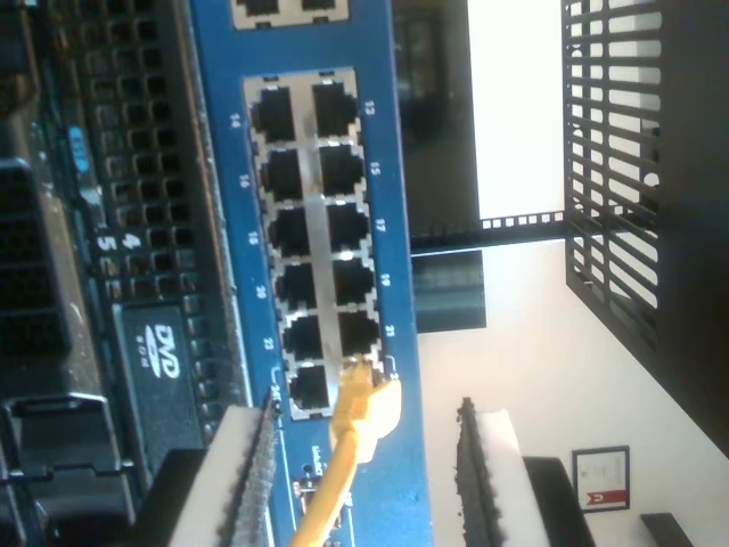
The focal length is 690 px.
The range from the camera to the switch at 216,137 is 162 millimeters.
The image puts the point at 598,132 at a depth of 490 millimeters.
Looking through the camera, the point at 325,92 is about 161 millimeters away.
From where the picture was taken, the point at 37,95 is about 147 millimeters away.
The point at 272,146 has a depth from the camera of 164 millimeters.
